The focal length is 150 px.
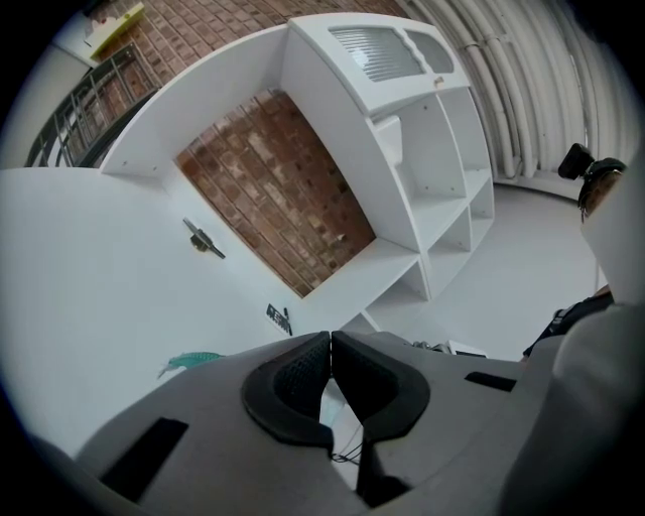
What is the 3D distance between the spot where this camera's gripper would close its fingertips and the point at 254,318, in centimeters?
37.0

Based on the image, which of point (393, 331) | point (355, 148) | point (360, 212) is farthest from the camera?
point (360, 212)

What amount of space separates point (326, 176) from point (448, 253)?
69.5cm

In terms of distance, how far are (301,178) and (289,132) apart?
18.0 cm

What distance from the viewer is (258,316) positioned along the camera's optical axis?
16.17 inches

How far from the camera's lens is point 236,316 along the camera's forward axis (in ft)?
1.078

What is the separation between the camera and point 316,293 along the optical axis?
1.938 ft

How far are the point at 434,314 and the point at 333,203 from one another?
0.635 metres

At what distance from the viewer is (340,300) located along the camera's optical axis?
49.4 centimetres

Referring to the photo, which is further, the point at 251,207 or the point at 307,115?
the point at 251,207

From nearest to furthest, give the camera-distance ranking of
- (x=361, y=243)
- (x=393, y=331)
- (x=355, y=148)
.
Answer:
(x=355, y=148)
(x=393, y=331)
(x=361, y=243)

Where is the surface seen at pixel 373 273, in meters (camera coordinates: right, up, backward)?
(0.155, -0.056, -0.496)

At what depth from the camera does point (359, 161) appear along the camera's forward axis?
0.382 metres

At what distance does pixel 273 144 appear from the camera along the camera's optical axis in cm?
45.5

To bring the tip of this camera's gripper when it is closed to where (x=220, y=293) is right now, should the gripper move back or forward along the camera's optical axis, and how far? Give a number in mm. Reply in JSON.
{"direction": "forward", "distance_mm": 222}

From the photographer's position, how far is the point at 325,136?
413mm

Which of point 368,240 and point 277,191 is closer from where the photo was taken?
point 277,191

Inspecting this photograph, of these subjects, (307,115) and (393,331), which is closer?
(307,115)

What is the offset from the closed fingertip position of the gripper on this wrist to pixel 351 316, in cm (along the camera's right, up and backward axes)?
(6.3, -12.3, -31.6)

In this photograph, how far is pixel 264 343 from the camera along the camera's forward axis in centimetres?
34.8

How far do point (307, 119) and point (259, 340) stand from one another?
0.680m

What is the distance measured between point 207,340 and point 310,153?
632 millimetres

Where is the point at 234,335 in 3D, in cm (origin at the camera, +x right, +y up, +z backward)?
(-20.2, -17.1, -28.1)

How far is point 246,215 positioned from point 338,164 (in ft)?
1.237

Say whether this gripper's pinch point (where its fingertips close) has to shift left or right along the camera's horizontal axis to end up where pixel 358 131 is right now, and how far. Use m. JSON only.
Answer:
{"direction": "right", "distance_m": 0.065}

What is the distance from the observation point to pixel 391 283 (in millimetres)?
435

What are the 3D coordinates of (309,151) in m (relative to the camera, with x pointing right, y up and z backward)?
(-0.064, 0.395, -0.504)
